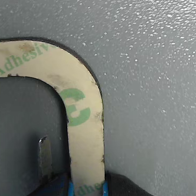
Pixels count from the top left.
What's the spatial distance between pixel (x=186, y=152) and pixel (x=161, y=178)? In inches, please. ~0.5 inches
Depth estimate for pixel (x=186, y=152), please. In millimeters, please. ~117 millimeters
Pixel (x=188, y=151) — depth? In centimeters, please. ~11.6 centimeters
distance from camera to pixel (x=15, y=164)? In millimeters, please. ~118 millimeters
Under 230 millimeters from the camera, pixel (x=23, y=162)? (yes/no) yes
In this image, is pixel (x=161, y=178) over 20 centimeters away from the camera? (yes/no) no
